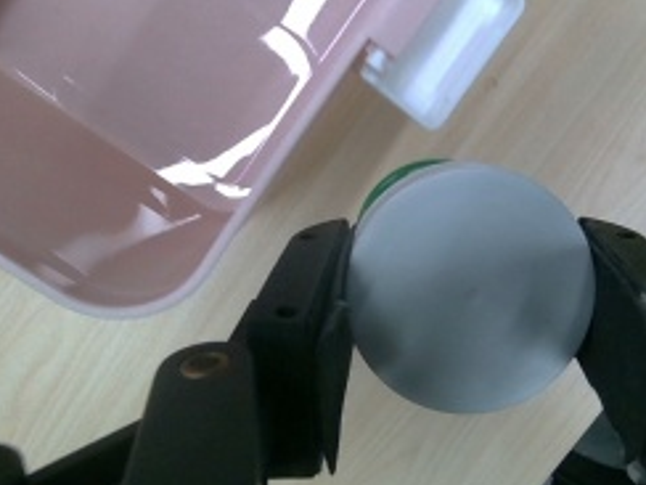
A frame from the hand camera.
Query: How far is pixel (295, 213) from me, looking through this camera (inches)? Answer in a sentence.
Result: Pixel (295, 213) appears at a camera distance of 10.6 inches.
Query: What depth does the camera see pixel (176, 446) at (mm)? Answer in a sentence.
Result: Measured from the camera, pixel (176, 446) is 60 millimetres away.
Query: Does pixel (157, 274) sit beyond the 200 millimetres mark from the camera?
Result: No
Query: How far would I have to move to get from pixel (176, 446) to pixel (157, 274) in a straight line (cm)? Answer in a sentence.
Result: The 3D distance between pixel (176, 446) and pixel (157, 274) comes to 11.0 centimetres.
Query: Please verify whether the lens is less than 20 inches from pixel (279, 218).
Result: Yes
